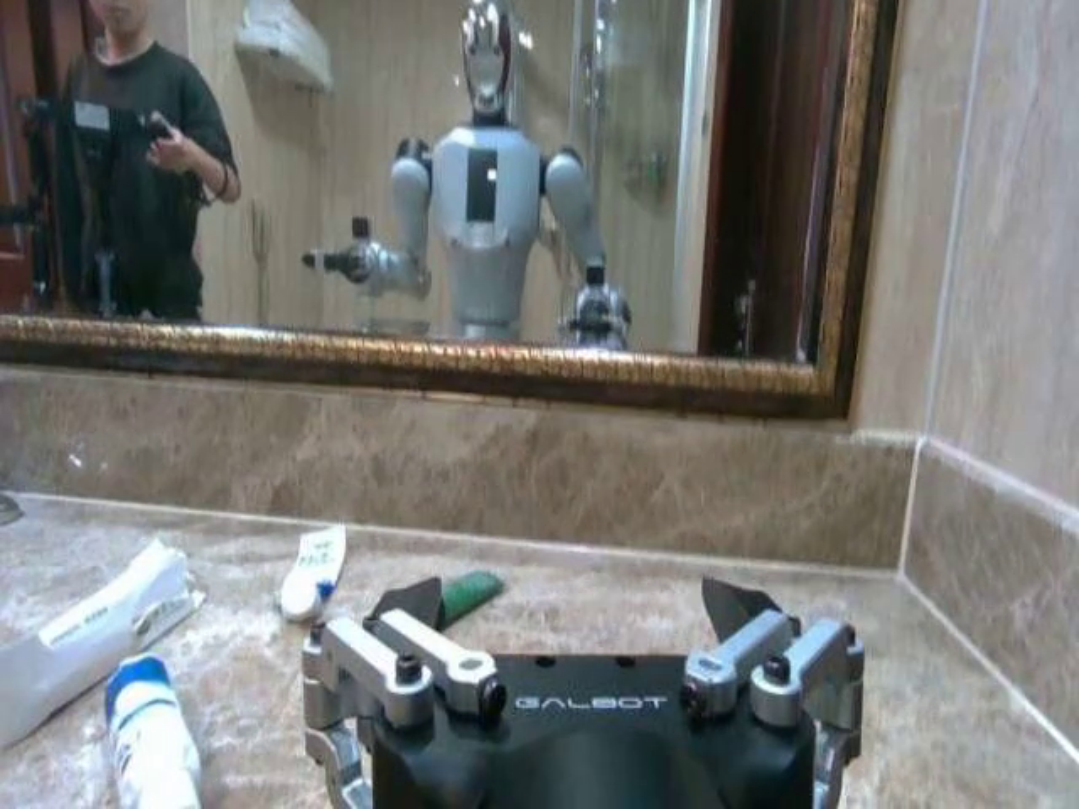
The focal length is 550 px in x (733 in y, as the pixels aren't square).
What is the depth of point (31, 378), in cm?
68.3
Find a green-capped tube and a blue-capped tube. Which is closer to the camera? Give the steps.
Green-capped tube: pixel (464, 590), depth ≈ 52.5 cm
Blue-capped tube: pixel (150, 727), depth ≈ 32.5 cm
Depths: 32.5 < 52.5
Answer: blue-capped tube
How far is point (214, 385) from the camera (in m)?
0.667
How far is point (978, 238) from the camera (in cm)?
54.8
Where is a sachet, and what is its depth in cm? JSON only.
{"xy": [85, 632], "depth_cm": 40.3}
